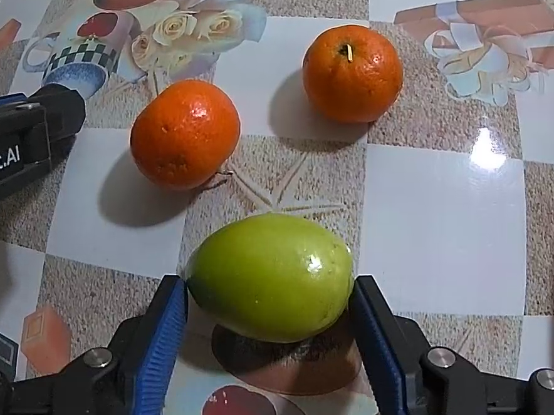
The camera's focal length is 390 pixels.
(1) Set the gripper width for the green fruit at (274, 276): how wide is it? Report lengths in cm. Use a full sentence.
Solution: The true width of the green fruit at (274, 276) is 4.7 cm.
